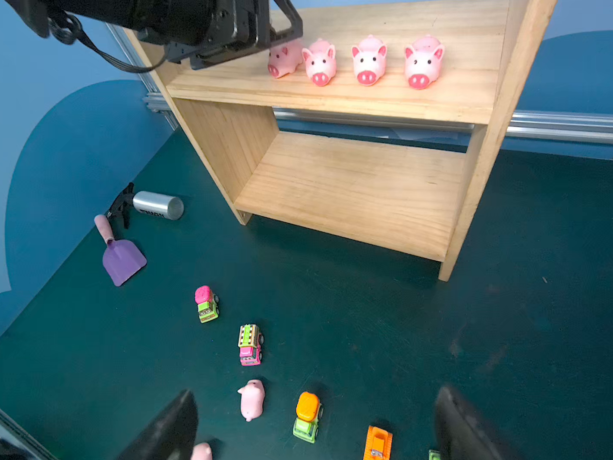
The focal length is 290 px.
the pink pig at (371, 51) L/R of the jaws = Right
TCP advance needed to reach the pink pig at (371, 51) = 248 mm
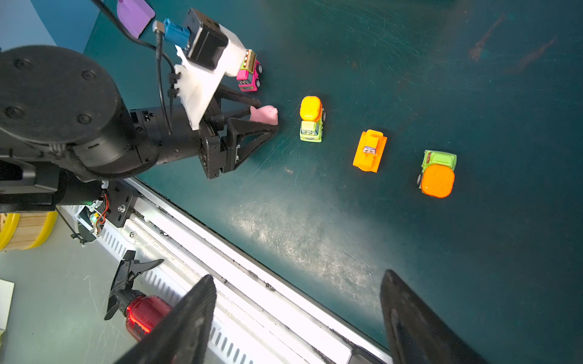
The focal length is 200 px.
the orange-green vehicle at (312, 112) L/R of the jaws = Right
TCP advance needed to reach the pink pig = 225 mm
